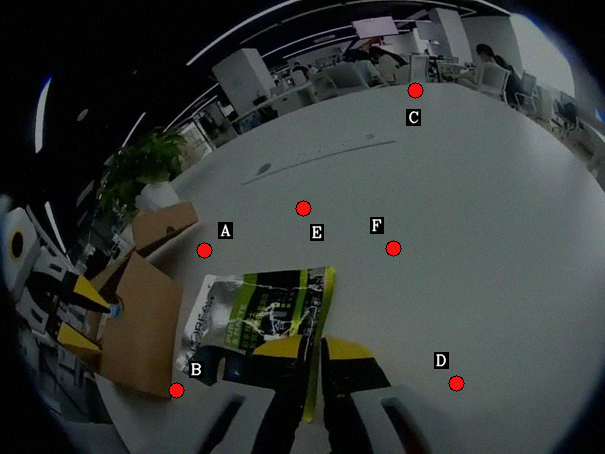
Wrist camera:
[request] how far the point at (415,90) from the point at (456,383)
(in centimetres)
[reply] roughly 77.9 centimeters
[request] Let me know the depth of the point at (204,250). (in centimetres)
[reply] Estimated at 27.0 centimeters.
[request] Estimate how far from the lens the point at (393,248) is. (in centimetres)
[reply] That's 15.3 centimeters.
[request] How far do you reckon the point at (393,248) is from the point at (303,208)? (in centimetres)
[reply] Approximately 12.0 centimeters.
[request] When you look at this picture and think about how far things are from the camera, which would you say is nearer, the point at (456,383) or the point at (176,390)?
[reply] That would be the point at (456,383).
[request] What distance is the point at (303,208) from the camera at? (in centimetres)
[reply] Close to 23.4 centimeters.
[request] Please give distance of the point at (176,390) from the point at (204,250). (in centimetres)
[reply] Straight line: 20.2 centimeters.
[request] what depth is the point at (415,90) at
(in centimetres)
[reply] Depth: 46.7 centimeters.
